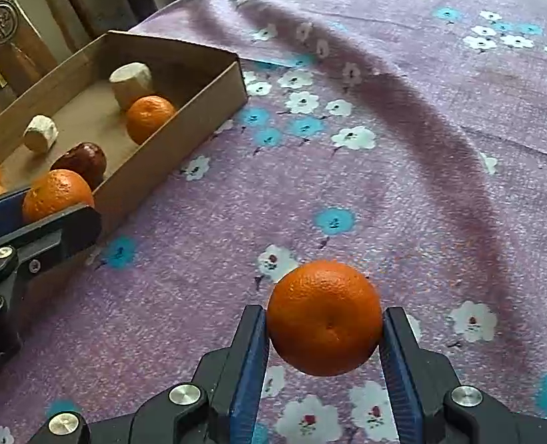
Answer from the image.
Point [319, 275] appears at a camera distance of 0.11 meters.
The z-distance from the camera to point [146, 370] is 0.19 meters.
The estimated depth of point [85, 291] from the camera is 0.23 meters.
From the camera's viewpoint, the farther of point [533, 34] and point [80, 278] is point [533, 34].
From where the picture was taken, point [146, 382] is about 0.18 meters away.
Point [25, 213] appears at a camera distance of 0.15 meters.
